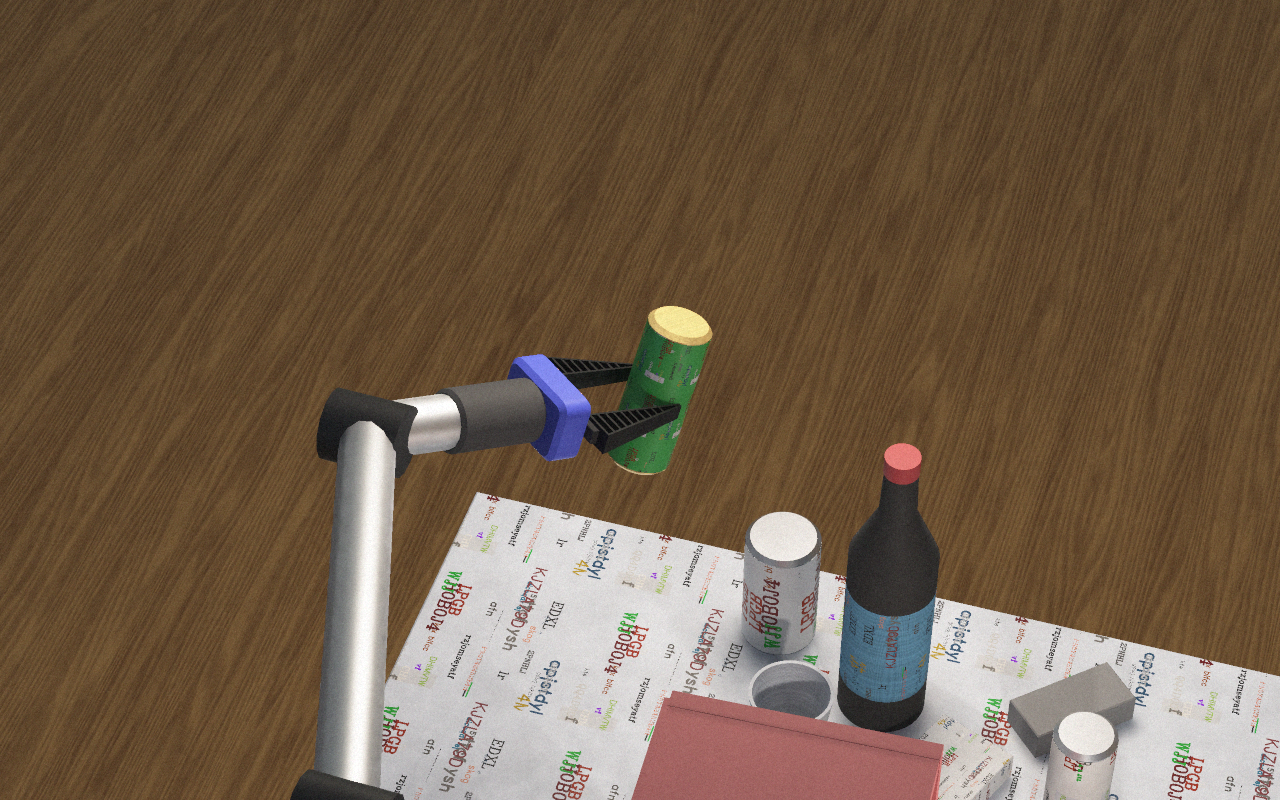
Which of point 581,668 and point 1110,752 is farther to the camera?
point 581,668

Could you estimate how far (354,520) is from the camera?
2300 millimetres

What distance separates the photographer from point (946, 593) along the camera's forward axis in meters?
4.185

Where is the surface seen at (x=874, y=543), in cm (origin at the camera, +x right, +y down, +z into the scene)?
(19.2, 11.8, 266.9)

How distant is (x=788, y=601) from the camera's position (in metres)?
2.813

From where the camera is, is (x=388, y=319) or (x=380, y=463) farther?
(x=388, y=319)

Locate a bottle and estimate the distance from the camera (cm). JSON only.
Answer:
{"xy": [889, 604], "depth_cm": 269.0}

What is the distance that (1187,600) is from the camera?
4179 millimetres

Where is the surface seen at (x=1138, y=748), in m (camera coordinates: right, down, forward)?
(0.428, 0.299, 2.795)

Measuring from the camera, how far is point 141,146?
480.3 centimetres

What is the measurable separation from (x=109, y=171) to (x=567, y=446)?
238.3 centimetres

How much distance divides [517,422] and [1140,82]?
2625 mm

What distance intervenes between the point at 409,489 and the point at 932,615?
166.8 cm

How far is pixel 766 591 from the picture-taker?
9.212 feet

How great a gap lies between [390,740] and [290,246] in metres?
1.944

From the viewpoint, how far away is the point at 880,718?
2793 millimetres

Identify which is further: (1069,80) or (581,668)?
(1069,80)

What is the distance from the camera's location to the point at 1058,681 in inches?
110.62
